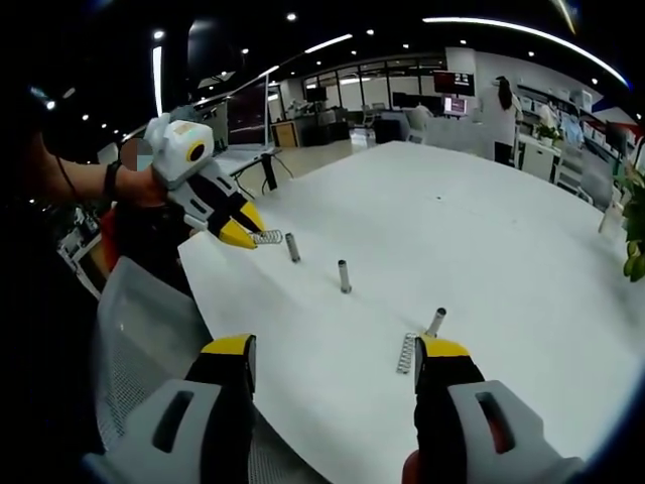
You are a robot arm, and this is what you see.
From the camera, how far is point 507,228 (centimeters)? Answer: Approximately 37 centimeters.
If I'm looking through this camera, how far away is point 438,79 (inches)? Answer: Around 85 inches.
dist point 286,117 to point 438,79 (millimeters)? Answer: My estimate is 4196 millimeters.
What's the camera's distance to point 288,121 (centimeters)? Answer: I'd estimate 450 centimeters.
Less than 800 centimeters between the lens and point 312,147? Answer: Yes.
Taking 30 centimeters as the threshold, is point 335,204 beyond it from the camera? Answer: Yes.
